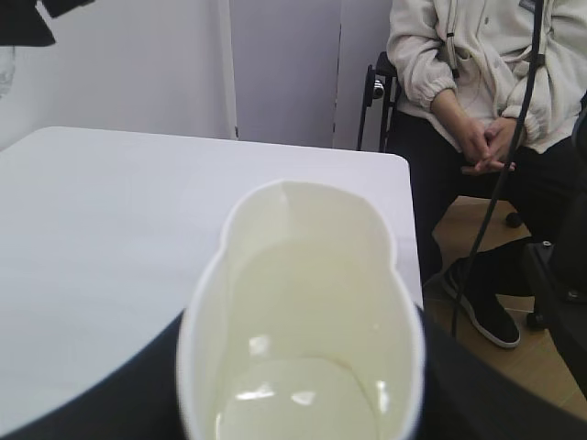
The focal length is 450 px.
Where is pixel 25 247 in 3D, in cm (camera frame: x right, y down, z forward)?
(-27.9, 4.4, 47.3)

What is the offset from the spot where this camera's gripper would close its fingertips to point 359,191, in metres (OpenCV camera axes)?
(0.082, -0.050, 0.460)

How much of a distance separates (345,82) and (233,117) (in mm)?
486

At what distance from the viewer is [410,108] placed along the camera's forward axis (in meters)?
1.212

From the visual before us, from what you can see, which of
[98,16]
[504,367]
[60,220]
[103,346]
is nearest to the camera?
[103,346]

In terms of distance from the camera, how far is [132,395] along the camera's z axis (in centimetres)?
7.3

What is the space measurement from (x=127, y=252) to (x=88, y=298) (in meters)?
0.068

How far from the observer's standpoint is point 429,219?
4.094ft

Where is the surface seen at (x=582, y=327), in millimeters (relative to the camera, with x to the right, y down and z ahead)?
(226, 96, 356)

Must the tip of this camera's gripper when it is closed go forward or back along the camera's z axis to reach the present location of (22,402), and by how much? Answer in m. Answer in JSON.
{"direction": "forward", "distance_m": 0.202}

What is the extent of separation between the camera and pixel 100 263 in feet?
1.489

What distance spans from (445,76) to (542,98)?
0.221m

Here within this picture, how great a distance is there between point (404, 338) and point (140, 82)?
3.560ft

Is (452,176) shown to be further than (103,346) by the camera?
Yes

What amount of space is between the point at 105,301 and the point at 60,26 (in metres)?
0.571

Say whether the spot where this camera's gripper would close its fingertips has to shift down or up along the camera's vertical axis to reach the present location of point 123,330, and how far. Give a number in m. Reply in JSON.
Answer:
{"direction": "down", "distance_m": 0.073}

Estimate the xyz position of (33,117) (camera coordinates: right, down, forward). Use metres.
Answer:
(-0.418, -0.141, 0.731)

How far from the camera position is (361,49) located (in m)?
1.525

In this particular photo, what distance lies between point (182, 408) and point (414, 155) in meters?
1.191

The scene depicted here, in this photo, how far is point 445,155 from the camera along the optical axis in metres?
1.156

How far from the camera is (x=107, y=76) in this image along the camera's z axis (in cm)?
92.1

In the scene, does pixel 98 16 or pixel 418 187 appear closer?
pixel 98 16

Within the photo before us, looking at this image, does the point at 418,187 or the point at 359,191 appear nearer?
the point at 359,191

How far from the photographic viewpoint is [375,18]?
1.456 meters

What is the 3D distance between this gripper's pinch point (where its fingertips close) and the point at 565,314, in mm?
337

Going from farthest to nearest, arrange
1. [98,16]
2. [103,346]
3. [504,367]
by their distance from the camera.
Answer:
1. [504,367]
2. [98,16]
3. [103,346]

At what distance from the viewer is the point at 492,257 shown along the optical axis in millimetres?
1407
